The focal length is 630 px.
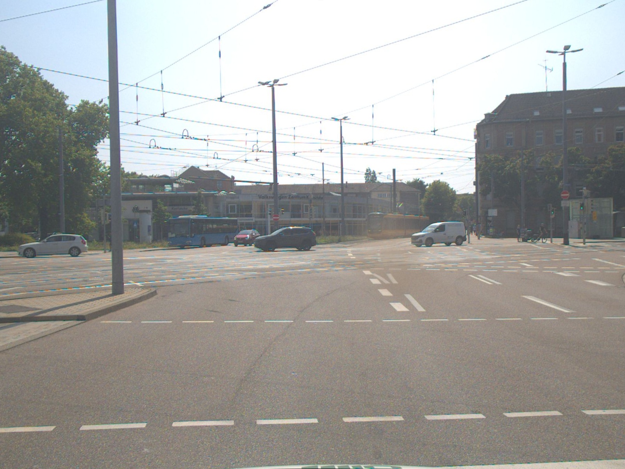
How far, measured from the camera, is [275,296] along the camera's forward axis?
15.1m

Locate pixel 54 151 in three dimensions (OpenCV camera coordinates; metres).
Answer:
(-27.02, -8.26, 66.34)

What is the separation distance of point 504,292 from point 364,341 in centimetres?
807

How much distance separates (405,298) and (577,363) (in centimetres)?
742

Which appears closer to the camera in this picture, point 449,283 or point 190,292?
point 190,292

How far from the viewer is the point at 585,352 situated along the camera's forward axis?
8.10 m

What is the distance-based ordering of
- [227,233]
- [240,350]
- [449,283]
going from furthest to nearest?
[227,233] > [449,283] > [240,350]

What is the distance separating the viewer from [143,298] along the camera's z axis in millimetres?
13729

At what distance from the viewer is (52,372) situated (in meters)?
6.93

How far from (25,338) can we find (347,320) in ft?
17.0

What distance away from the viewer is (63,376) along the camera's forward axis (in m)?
6.85

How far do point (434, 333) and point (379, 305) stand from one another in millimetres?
3818

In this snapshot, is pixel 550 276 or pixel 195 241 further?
pixel 195 241

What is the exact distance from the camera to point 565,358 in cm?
770

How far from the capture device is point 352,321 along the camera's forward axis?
1098cm

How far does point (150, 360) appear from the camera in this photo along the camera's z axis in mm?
7562

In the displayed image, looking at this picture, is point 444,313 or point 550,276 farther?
point 550,276

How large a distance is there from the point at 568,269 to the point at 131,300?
17.1m

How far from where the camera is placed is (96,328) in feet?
32.9

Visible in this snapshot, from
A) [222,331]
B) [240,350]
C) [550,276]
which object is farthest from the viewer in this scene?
[550,276]

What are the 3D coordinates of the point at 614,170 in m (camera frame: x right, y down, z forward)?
(36.47, -7.41, 75.85)

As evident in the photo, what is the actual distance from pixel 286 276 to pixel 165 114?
7.56 meters

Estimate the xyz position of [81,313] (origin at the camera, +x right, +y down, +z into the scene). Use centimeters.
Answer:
(-399, 129, 1091)
